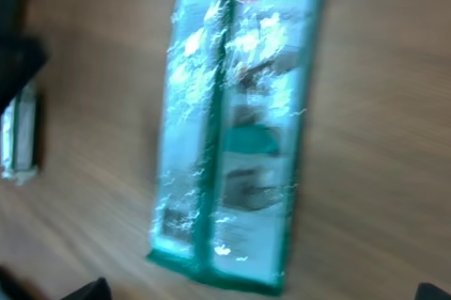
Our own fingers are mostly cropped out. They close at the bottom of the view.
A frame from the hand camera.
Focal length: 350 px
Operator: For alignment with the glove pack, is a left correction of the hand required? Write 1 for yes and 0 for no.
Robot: 1
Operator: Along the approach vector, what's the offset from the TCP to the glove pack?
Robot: 201 millimeters
